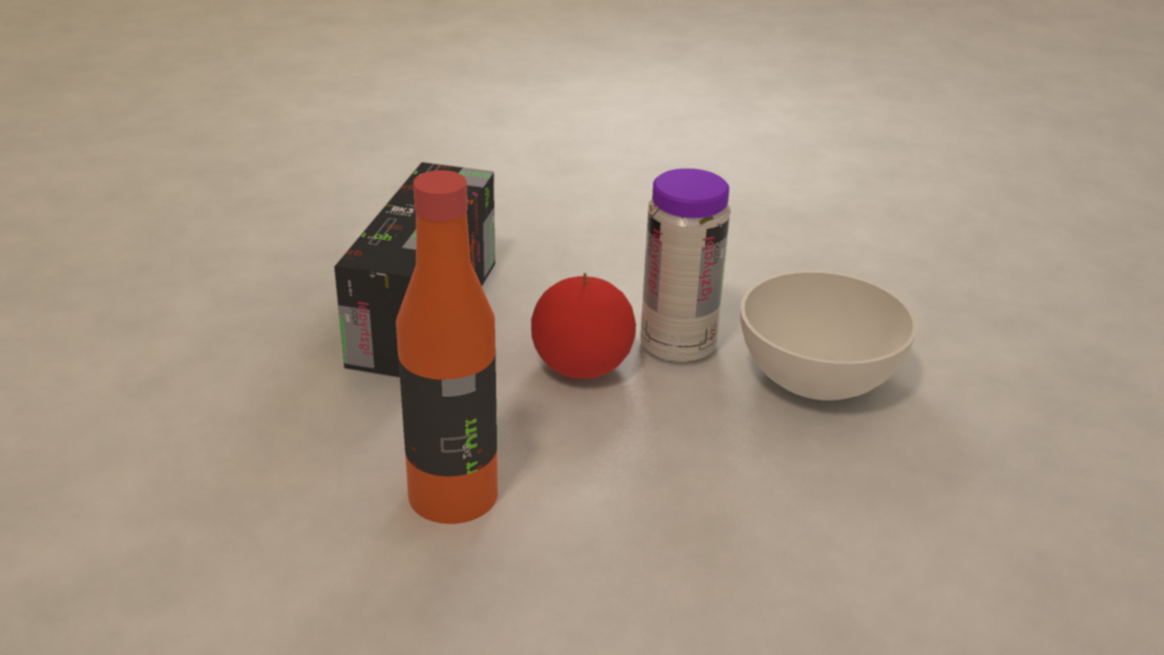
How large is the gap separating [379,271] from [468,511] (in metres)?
0.20

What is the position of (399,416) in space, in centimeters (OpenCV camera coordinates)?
(-13.3, 6.5, 88.0)

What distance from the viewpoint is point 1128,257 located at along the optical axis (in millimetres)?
1110

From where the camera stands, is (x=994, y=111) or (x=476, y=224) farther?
(x=994, y=111)

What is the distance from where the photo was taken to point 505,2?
1680 millimetres

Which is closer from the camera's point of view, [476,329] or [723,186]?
[476,329]

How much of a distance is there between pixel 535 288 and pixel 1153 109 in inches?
32.79

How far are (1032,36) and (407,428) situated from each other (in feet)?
3.96

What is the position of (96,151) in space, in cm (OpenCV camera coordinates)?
(-49.9, -18.1, 124.2)

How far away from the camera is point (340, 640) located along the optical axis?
0.70 m

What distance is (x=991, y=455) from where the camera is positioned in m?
0.86

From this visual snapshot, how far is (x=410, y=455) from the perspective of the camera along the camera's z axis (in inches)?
30.27

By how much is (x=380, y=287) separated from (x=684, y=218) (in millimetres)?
227

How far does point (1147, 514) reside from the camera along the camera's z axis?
810 millimetres

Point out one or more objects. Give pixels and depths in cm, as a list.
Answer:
- bottle [447, 363]: 71.6 cm
- bowl [826, 332]: 96.4 cm

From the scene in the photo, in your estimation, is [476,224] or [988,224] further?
[988,224]

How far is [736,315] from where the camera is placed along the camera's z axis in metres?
1.01

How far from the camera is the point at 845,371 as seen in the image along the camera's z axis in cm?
85.4
